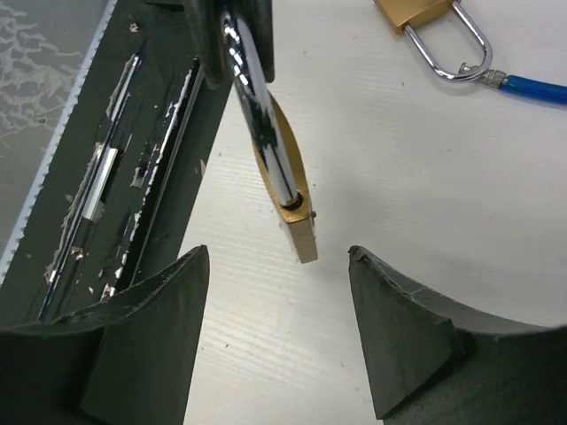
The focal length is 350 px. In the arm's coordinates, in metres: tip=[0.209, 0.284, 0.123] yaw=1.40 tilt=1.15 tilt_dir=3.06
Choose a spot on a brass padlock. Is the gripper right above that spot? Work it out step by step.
Brass padlock: at (406, 15)
Spot straight below the gripper: (309, 273)
Gap right in the picture ≈ 0.085 m
Gap up in the picture ≈ 0.203 m
Picture right, in the arm's axes = (cos(yaw), sin(yaw)) = (cos(1.40), sin(1.40)) = (0.170, 0.985)
Picture up, in the arm's axes = (-sin(yaw), cos(yaw)) = (-0.985, 0.170)
Move = gap right × picture right + gap up × picture up = 0.085 × (0.170, 0.985) + 0.203 × (-0.985, 0.170) = (-0.186, 0.118) m
Target = tip + move = (0.209, 0.284) + (-0.186, 0.118) = (0.023, 0.402) m
Length of the move = √((-0.186)² + 0.118²) = 0.220 m
Lined up (within 0.02 m)? 0.220 ≥ 0.02, so no
